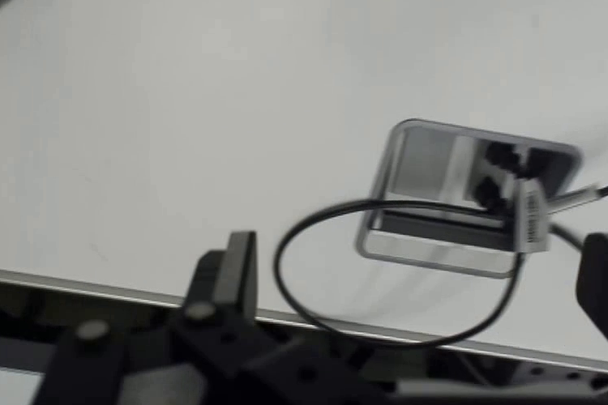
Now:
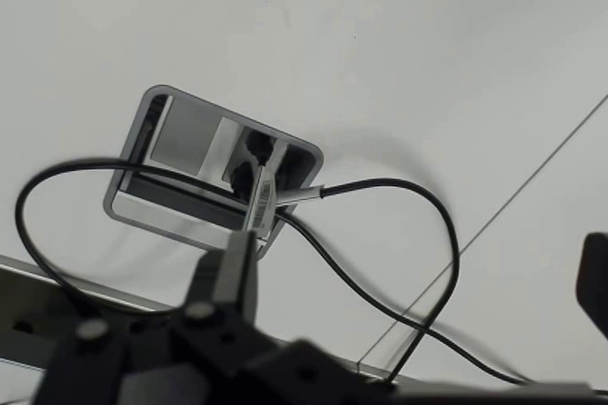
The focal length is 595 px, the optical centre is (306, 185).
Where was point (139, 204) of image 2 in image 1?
[390, 239]
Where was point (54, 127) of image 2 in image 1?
[305, 181]
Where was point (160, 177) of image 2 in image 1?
[405, 209]
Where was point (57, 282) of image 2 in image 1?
[317, 326]
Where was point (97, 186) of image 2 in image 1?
[349, 229]
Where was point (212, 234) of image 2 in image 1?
[467, 256]
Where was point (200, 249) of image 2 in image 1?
[455, 273]
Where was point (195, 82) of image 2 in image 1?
[440, 109]
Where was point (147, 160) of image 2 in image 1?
[388, 195]
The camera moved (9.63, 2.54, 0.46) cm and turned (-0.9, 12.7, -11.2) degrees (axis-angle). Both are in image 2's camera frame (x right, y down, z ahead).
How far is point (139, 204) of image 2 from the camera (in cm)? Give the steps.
In image 1: (390, 239)
Lens distortion: small
Corrected for the turn = (390, 239) rotated by (0.9, -12.7, 11.2) degrees = (247, 232)
Disparity in x = 247 - 139 = 108 px
Pixels from centre = 247 - 306 = -59 px
Depth = (focal length × move right - pixels from centre × move ahead) / disparity = (595 × 9.63 - (-59) × 0.46) / 108 = (5729.85 - (-27.14)) / 108 = 5756.99 / 108 = 53.3 cm
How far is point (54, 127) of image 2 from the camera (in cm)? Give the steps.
In image 1: (305, 181)
Lens distortion: small
Corrected for the turn = (305, 181) rotated by (0.9, -12.7, 11.2) degrees = (173, 158)
Disparity in x = 173 - 54 = 119 px
Pixels from centre = 173 - 306 = -133 px
Depth = (focal length × move right - pixels from centre × move ahead) / disparity = (595 × 9.63 - (-133) × 0.46) / 119 = (5729.85 - (-61.18)) / 119 = 5791.03 / 119 = 48.7 cm
